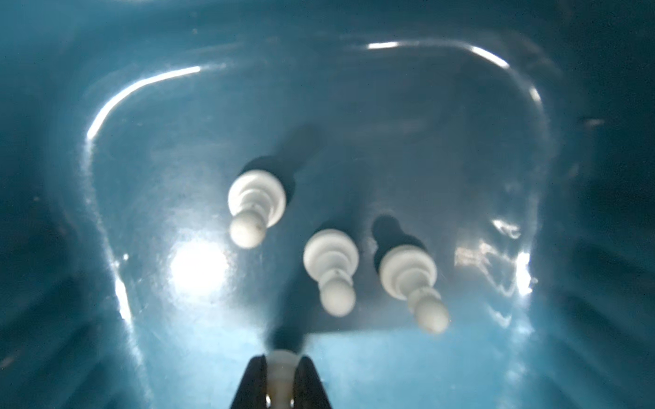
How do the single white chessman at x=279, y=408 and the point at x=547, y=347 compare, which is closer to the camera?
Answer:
single white chessman at x=279, y=408
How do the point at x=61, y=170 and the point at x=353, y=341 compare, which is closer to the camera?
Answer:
point at x=61, y=170
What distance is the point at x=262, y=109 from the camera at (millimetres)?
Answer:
80
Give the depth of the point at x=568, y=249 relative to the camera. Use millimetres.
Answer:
96
